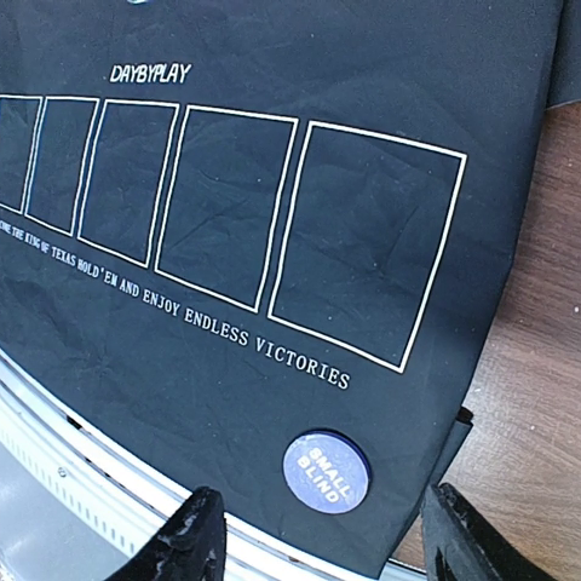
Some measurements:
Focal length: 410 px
Q: Does the TCP fall short of the purple disc at (x=326, y=469) after 4 centimeters along its heading? True or false?
A: true
Q: Tell me the sideways offset of the purple disc at (x=326, y=469) relative to the end effector. Give it in cm.
A: Close to 0.3 centimeters to the right.
